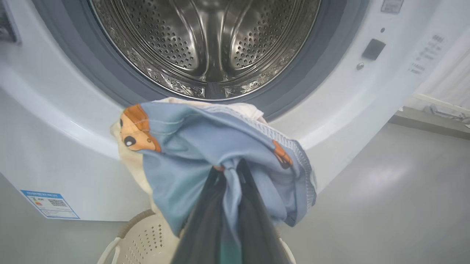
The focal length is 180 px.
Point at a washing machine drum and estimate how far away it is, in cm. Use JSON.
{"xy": [216, 50], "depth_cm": 52.0}
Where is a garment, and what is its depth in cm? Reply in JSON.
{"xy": [222, 130], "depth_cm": 9.9}
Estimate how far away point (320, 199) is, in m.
0.639
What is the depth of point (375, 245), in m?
0.556
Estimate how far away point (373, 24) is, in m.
0.203
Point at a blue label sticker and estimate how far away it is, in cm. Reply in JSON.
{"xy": [49, 202], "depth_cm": 31.8}
